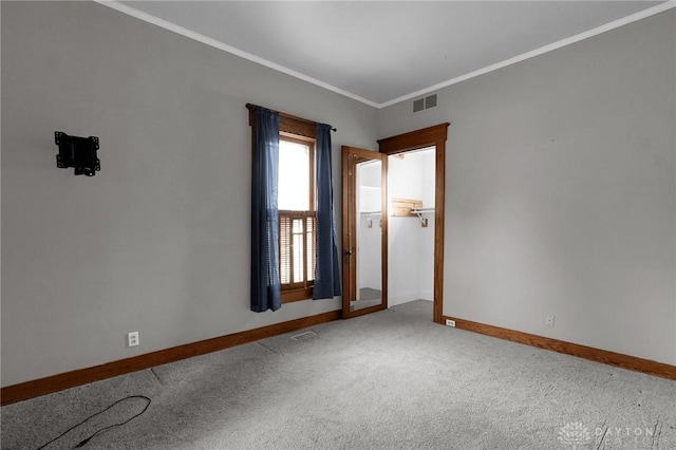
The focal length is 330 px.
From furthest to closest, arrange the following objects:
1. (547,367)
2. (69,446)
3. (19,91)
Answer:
(547,367) → (19,91) → (69,446)

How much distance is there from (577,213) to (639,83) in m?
1.17

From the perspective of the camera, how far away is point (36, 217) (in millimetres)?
2320

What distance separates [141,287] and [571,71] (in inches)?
173

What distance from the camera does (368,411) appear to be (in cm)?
213

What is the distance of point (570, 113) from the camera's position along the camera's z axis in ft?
10.3

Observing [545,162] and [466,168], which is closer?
[545,162]

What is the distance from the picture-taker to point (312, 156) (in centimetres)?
405

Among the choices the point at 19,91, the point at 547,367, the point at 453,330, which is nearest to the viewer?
the point at 19,91

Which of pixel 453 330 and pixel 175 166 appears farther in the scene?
pixel 453 330

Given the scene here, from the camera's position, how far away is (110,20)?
263cm

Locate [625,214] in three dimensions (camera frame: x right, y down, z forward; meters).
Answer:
(2.49, -0.09, 2.82)

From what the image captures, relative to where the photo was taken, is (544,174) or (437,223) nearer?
(544,174)

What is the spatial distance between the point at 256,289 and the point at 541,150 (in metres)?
3.23

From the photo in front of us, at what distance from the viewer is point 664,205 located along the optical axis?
2.65 m

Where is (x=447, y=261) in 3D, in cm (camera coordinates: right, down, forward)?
(135, 45, 404)

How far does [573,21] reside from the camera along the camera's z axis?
2861 millimetres

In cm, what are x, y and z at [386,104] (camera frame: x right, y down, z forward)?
(70, -176, 475)

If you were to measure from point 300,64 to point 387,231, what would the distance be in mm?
2428

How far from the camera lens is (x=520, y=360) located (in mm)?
2965

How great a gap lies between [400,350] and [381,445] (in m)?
1.45

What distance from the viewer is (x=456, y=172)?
398 centimetres

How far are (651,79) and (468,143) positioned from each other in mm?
1582
